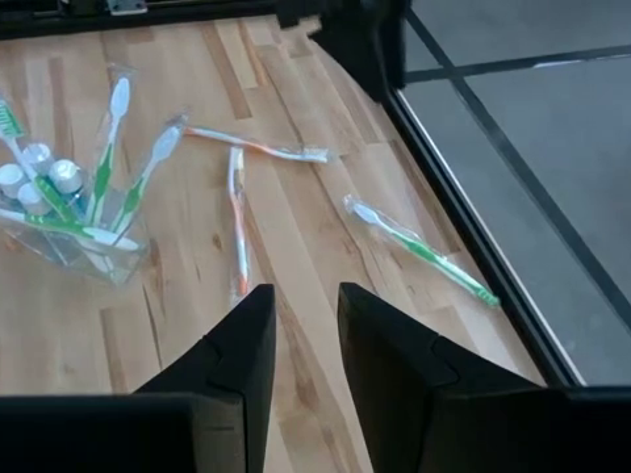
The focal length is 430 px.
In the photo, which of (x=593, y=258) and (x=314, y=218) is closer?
(x=314, y=218)

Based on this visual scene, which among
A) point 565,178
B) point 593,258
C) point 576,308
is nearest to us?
point 576,308

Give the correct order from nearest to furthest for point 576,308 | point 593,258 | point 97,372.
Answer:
point 97,372, point 576,308, point 593,258

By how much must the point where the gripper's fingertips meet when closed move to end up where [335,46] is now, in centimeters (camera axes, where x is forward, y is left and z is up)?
(22.5, -1.6, 16.5)

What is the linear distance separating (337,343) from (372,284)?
79mm

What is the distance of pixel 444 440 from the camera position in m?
0.062

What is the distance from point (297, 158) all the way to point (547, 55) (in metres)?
2.268

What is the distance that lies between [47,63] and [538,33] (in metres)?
2.527

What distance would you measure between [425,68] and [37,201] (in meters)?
1.990

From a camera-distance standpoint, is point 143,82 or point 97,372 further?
point 143,82

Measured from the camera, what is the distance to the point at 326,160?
538 mm

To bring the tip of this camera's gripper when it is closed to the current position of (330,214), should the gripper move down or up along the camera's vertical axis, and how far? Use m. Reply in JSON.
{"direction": "up", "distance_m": 0.043}

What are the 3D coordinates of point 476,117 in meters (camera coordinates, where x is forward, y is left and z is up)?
(1.930, -0.691, 0.516)

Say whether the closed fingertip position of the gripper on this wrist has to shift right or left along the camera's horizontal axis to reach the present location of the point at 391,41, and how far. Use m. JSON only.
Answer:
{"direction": "right", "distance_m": 0.065}

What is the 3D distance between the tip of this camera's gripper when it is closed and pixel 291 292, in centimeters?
33.6

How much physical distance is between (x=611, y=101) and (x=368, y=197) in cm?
222.9

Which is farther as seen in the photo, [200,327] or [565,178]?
[565,178]

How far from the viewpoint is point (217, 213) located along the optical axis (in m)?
0.469

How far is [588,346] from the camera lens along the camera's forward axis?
148.9 centimetres

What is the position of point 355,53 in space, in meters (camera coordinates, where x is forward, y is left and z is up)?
(0.334, -0.030, 0.141)

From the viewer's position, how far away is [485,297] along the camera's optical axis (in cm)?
47.8

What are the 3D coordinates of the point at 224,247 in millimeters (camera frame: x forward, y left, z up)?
(451, 98, -12)

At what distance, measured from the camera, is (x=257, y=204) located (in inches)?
19.12

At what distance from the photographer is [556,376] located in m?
0.448

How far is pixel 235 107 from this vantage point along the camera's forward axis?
0.552m

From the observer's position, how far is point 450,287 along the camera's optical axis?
0.487 meters

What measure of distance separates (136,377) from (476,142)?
5.820 feet
